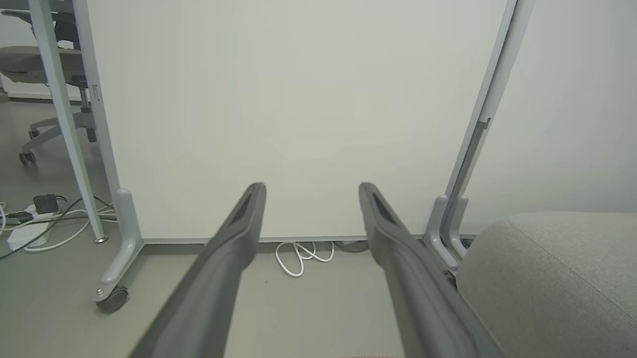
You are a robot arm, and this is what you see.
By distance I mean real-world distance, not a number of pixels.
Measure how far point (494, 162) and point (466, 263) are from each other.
38.0 centimetres
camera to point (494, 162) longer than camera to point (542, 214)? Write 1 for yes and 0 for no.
1
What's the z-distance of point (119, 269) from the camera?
65.0 centimetres
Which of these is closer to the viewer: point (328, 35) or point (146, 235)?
Point (328, 35)
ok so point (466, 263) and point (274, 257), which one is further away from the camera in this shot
Point (274, 257)
